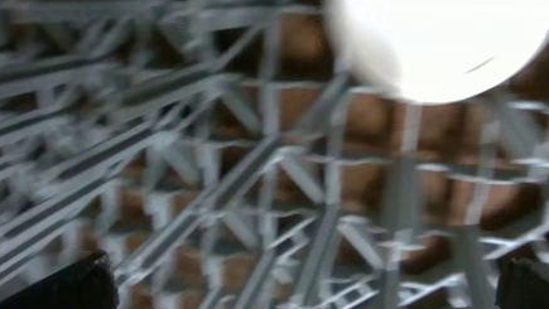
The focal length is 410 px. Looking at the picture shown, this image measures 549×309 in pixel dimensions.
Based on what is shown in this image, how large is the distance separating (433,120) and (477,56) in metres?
0.12

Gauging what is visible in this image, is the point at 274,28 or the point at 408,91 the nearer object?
the point at 408,91

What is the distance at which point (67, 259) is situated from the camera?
31.0 centimetres

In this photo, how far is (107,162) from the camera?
21.2 centimetres

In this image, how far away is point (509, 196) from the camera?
21.5cm

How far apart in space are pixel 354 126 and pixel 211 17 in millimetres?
96

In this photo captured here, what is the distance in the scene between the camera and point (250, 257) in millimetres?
262

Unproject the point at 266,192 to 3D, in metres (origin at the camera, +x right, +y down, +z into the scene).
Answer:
(-0.004, 0.021, 0.237)

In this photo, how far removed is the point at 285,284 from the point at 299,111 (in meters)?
0.12

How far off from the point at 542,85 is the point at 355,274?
5.65 inches

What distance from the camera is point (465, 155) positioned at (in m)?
0.21

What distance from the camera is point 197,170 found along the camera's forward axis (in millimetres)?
257

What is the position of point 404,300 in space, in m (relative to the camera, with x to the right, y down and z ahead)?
(0.077, 0.086, 0.242)

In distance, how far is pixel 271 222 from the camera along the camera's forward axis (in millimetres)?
250

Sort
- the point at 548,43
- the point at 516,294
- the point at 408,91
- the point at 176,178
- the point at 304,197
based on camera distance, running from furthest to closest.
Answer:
the point at 176,178, the point at 304,197, the point at 548,43, the point at 408,91, the point at 516,294

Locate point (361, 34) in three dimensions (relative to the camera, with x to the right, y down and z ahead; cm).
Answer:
(2.4, -3.2, 10.7)

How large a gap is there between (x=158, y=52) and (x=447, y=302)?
0.740 ft

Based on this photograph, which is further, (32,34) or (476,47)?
(32,34)

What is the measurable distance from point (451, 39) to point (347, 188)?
0.15m

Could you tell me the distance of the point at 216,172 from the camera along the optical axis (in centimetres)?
25.4

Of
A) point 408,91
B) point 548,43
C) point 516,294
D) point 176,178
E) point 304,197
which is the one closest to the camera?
point 516,294

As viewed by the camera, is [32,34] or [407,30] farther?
[32,34]

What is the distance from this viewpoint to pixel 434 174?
0.22 meters
